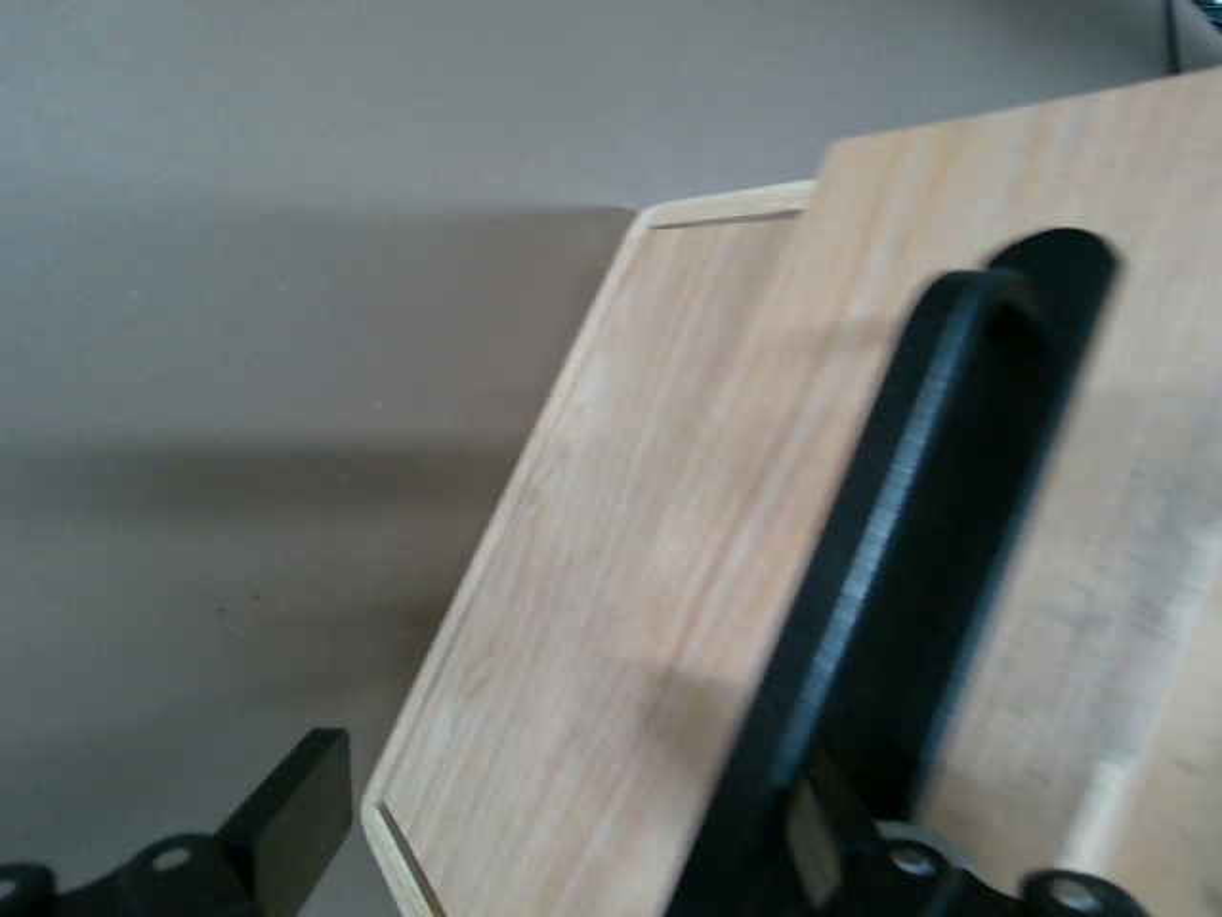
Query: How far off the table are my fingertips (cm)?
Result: 20.4
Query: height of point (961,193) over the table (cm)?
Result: 22.3
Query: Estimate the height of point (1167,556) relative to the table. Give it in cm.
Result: 28.6
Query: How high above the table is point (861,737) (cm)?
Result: 25.6
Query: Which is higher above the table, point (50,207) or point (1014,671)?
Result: point (1014,671)
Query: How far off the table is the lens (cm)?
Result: 32.9
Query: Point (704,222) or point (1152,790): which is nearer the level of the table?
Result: point (704,222)
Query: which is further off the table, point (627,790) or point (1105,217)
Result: point (1105,217)
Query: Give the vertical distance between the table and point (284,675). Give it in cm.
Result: 0.0
